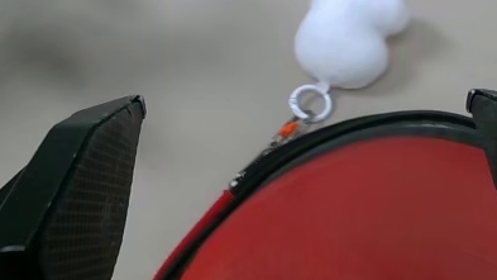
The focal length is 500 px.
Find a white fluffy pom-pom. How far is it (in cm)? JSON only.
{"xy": [340, 42], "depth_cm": 24.8}
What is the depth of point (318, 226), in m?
0.20
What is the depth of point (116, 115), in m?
0.09
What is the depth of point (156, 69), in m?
0.29
